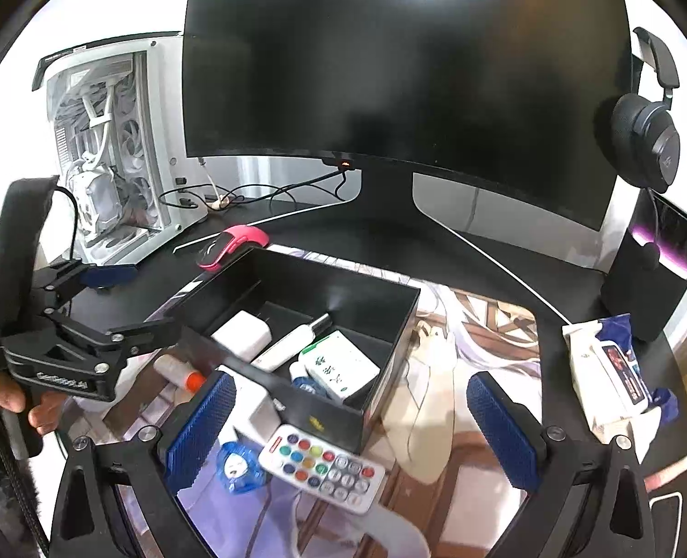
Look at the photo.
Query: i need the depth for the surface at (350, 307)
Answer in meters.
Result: 0.257
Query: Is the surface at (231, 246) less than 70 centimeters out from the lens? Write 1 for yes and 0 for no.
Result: 1
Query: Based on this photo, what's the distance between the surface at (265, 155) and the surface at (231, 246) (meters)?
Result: 0.133
